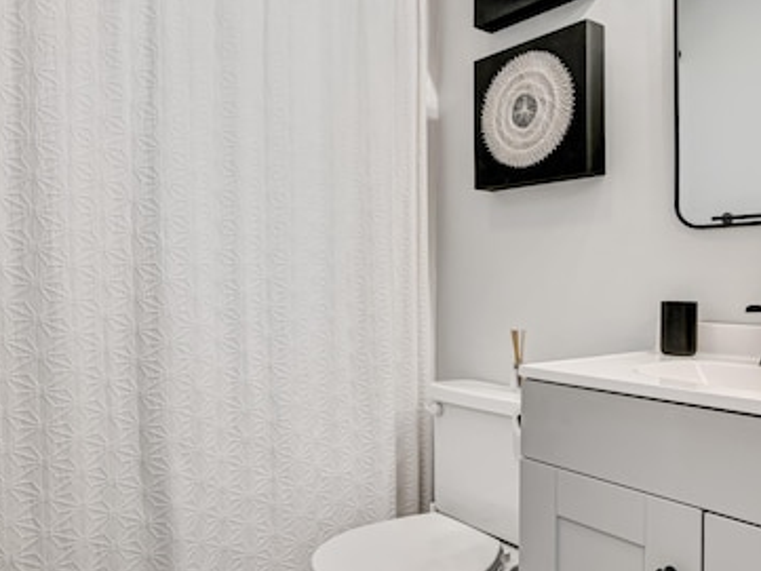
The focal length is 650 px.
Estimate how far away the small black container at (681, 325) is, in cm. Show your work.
Endpoints: (678, 300), (678, 356)
Real size ≈ 12.2 cm
Apparent size = 356 − 300 = 56 px
Depth = focal length × real size ÷ apparent size = 650 × 12.2 ÷ 56 = 141.6 cm
